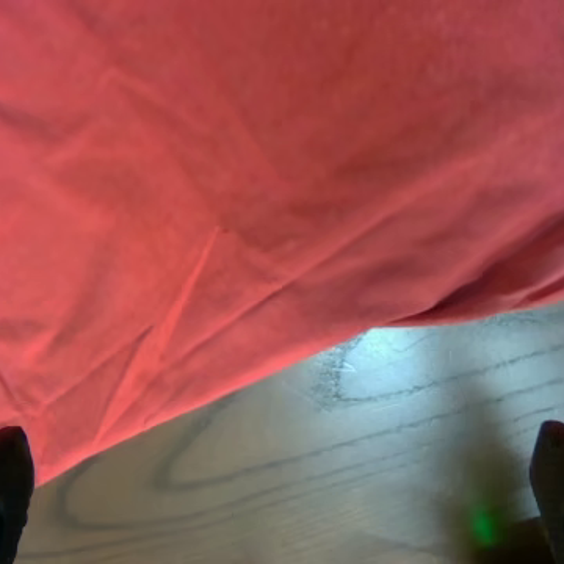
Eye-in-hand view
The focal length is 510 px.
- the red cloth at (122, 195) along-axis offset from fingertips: 17 centimeters
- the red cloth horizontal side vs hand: Left
